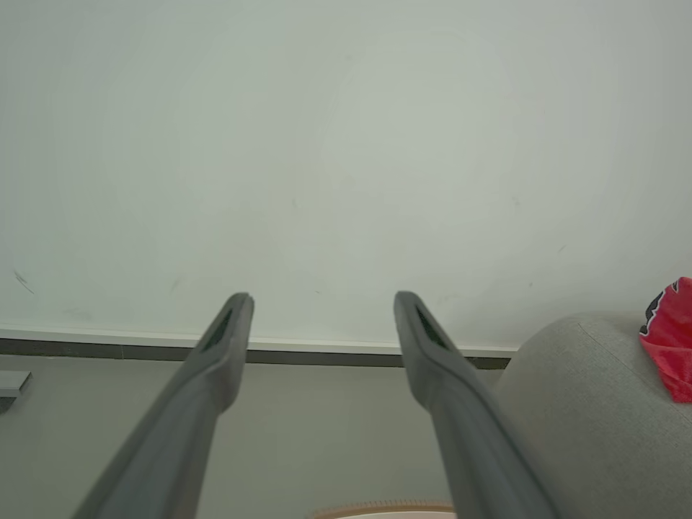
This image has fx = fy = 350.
Which is the more faraway one, pixel (249, 215) or pixel (465, 340)? pixel (465, 340)
Tell which is farther away: pixel (438, 109) or pixel (644, 471). pixel (438, 109)
Pixel (644, 471) from pixel (86, 149), distance (centimeters)? 86.4 centimetres
How far away from the viewer does pixel (232, 419) sit (centimeters)? 63.6 centimetres
